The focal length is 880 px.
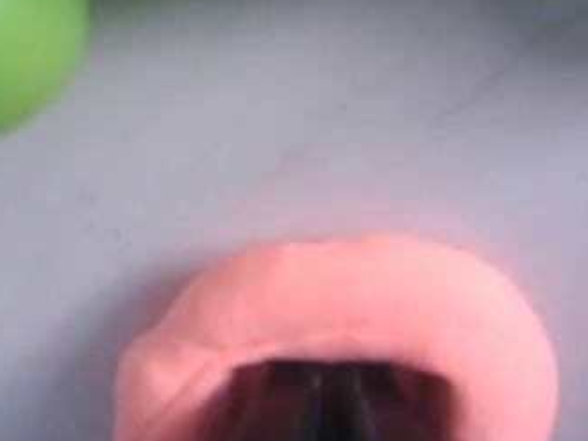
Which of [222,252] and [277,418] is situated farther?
[222,252]

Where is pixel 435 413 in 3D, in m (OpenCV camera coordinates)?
(0.018, 0.024, 0.112)

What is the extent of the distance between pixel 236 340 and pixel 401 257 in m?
0.02

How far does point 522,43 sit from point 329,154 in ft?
0.09

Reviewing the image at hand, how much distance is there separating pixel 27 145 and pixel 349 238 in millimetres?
43

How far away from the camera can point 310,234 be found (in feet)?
0.38

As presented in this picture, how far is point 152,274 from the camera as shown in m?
0.12

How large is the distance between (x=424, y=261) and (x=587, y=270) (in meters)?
0.02

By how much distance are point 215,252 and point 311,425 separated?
3.2 cm

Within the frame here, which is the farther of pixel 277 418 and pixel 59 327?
pixel 59 327

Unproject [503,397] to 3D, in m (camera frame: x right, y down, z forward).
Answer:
(0.026, 0.022, 0.110)

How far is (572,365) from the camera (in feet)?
0.41

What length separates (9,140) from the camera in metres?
0.11

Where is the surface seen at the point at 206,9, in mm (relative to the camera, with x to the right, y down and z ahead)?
(-11, -25, 106)

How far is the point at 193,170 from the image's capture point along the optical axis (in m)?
0.11

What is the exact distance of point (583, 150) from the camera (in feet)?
0.36

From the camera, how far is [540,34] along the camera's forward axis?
10.5cm

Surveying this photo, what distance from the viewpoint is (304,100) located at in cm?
11.0

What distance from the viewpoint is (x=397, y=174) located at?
0.11m

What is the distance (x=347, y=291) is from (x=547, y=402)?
32mm
